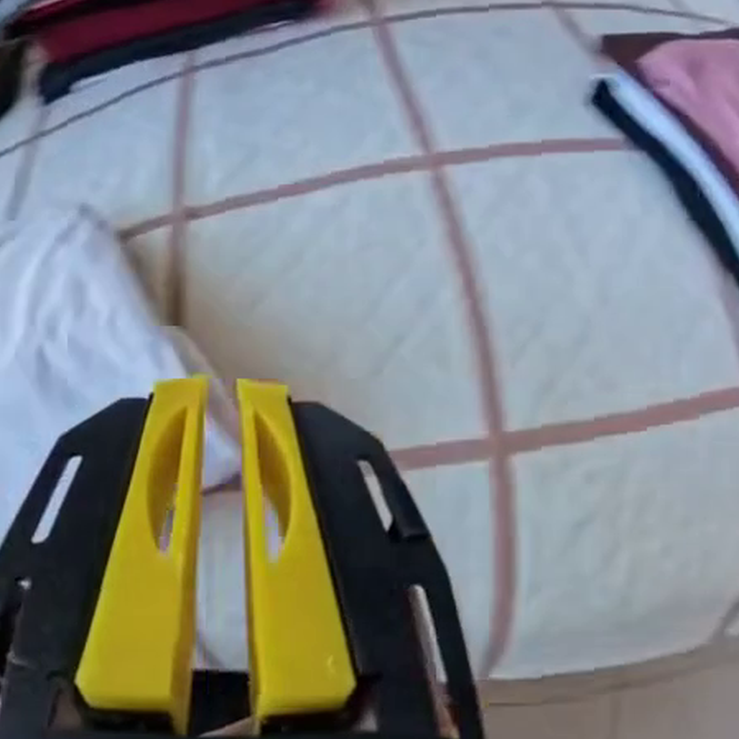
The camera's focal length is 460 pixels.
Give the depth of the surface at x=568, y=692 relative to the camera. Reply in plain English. 62.6 cm, roughly.
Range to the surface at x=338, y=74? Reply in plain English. Estimated at 32.3 cm.
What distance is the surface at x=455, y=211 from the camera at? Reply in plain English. Roughly 27.1 cm from the viewpoint.
